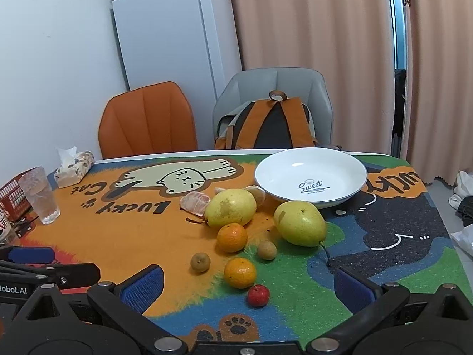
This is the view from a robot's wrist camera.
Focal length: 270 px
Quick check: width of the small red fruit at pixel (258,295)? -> 2.7 centimetres
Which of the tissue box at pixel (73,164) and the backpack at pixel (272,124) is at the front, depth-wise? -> The tissue box
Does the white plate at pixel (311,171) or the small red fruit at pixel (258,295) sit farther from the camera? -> The white plate
